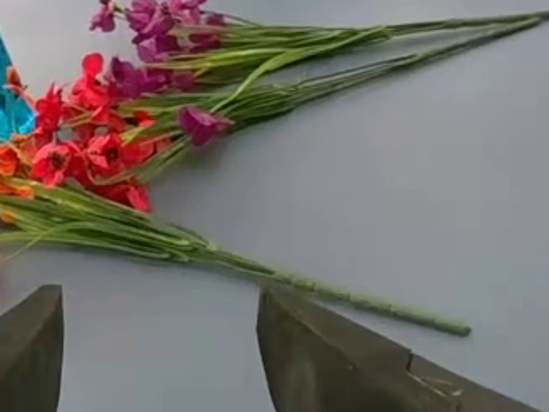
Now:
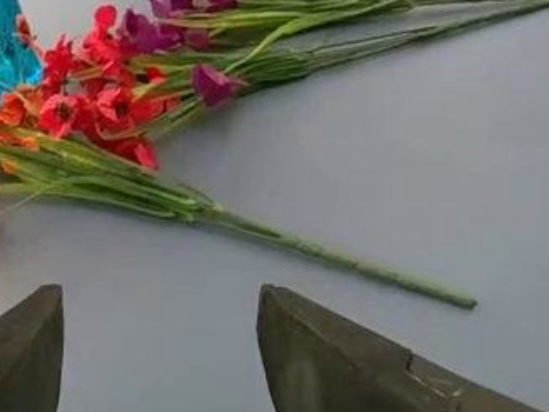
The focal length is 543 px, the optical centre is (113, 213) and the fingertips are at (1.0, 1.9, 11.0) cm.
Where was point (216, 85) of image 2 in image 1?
[202, 126]
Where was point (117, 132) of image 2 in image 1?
[109, 177]
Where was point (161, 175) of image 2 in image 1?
[154, 218]
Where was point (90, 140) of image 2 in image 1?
[83, 186]
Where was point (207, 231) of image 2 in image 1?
[202, 271]
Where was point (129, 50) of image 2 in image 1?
[117, 95]
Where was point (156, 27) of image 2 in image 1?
[142, 71]
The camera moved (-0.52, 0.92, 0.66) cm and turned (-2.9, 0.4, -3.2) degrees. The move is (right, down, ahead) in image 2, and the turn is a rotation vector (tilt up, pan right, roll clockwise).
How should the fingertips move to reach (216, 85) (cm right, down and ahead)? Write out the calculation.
Match in image 1: (202, 126)
Lens distortion: small
Corrected for the turn = (202, 126) rotated by (2.9, -0.4, 3.2) degrees = (204, 103)
Disparity in y = 103 − 85 = 18 px
Pixels from centre = 103 − 213 = -110 px
Depth = (focal length × move down − pixels from centre × move ahead) ÷ disparity = (543 × 0.92 − (-110) × 0.66) ÷ 18 = (499.56 − (-72.6)) ÷ 18 = 572.16 ÷ 18 = 31.8 cm
Right of the camera = (x − centre x) × depth ÷ focal length = (216 − 113) × 31.8 ÷ 543 = 6.0 cm
Down from the camera = (y − centre y) × depth ÷ focal length = (85 − 213) × 31.8 ÷ 543 = -7.5 cm
Offset = (right, down, depth) − fingertips = (6.0, -7.5, 31.8) − (1.0, 1.9, 11.0) = (5.0, -9.4, 20.8) cm
If I closed now, would that point be between the fingertips? no
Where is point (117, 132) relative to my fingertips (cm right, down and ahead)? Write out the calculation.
Match in image 1: (109, 177)
Lens distortion: small
Corrected for the turn = (109, 177) rotated by (2.9, -0.4, 3.2) degrees = (108, 149)
Disparity in y = 149 − 132 = 17 px
Pixels from centre = 149 − 213 = -64 px
Depth = (focal length × move down − pixels from centre × move ahead) ÷ disparity = (543 × 0.92 − (-64) × 0.66) ÷ 17 = (499.56 − (-42.24)) ÷ 17 = 541.8 ÷ 17 = 31.9 cm
Right of the camera = (x − centre x) × depth ÷ focal length = (117 − 113) × 31.9 ÷ 543 = 0.2 cm
Down from the camera = (y − centre y) × depth ÷ focal length = (132 − 213) × 31.9 ÷ 543 = -4.8 cm
Offset = (right, down, depth) − fingertips = (0.2, -4.8, 31.9) − (1.0, 1.9, 11.0) = (-0.8, -6.7, 20.9) cm
If I closed now, would that point be between the fingertips? no
